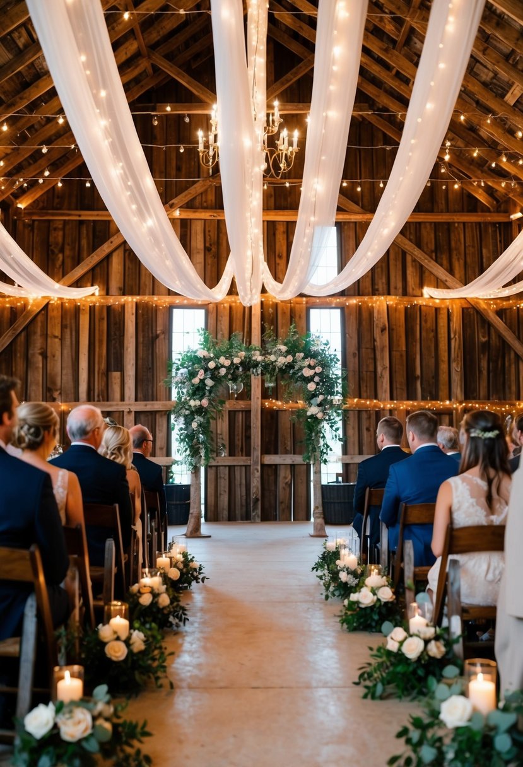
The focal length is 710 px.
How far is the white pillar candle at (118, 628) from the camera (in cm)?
300.8
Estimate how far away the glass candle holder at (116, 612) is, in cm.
307.6
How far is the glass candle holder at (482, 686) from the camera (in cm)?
211.9
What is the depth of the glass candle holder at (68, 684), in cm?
218.9
